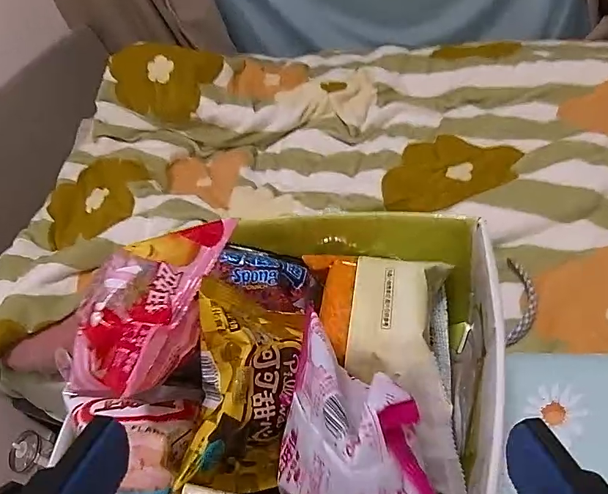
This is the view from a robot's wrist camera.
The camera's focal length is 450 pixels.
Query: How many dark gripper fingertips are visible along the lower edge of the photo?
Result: Two dark gripper fingertips are visible.
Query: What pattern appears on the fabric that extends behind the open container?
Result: The fabric is patterned with stripes and large flowers.
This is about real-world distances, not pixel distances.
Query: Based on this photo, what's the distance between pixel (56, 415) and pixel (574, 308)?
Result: 109.8 cm
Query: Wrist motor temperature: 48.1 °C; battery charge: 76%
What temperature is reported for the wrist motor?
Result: The wrist motor temperature is reported as 48.1 °C.
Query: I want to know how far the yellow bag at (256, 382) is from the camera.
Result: 21.2 cm
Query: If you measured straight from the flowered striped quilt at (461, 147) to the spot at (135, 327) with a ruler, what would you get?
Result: 73.2 cm
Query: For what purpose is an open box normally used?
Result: Holding and storing items
